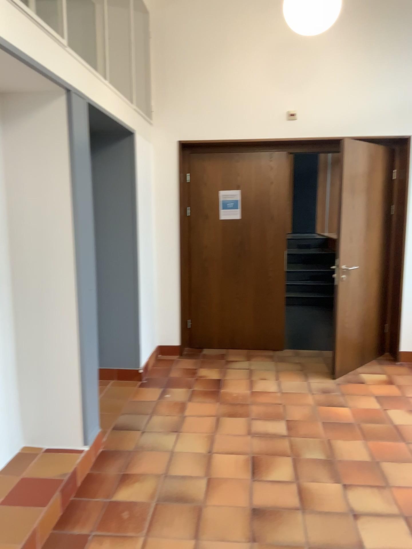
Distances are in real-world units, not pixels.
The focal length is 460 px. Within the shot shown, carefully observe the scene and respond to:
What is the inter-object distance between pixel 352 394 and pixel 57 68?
318 cm

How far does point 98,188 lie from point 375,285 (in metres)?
2.76

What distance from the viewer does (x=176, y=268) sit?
4.77 meters

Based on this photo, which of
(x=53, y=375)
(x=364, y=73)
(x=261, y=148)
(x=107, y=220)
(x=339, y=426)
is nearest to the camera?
(x=53, y=375)

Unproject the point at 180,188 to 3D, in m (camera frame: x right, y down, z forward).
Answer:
(-0.26, -0.83, 4.76)

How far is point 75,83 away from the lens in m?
2.46

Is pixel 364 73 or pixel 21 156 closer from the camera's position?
pixel 21 156

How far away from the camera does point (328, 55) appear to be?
4.28 m

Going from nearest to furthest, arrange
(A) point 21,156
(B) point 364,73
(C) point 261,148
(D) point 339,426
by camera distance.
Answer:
(A) point 21,156 < (D) point 339,426 < (B) point 364,73 < (C) point 261,148

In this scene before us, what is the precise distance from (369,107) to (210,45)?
5.30 feet

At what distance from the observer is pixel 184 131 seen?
4.47 m

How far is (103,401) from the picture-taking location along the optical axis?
3580 mm

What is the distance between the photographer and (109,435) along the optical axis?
3.05m

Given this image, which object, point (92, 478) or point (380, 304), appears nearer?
point (92, 478)

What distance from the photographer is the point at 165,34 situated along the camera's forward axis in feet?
14.4

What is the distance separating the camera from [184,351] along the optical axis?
486 centimetres

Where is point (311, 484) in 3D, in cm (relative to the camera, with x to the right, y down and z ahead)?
(58, 119, 252)

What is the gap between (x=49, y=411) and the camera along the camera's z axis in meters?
2.72

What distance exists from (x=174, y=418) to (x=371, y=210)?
2.56 m

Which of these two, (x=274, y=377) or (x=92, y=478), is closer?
(x=92, y=478)

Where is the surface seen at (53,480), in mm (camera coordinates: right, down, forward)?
(-793, 1110, 2389)

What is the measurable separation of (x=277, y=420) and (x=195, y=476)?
2.96 ft

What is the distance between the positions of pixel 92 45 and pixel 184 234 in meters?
2.01
